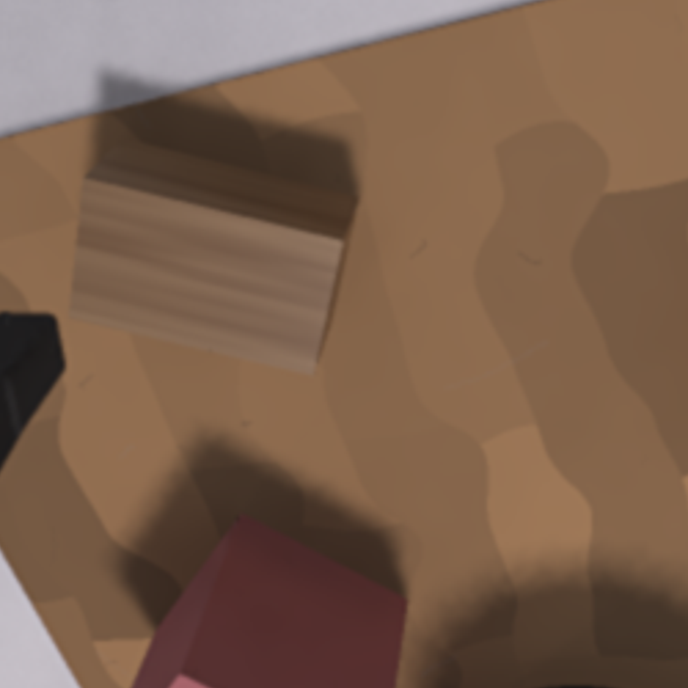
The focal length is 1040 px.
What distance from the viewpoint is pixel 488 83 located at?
0.186m

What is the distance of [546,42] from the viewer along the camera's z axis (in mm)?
180

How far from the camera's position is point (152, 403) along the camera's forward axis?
0.777 feet

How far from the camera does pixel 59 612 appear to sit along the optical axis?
27.4 centimetres

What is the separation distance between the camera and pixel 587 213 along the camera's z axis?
197 mm

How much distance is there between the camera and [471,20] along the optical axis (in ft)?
0.593
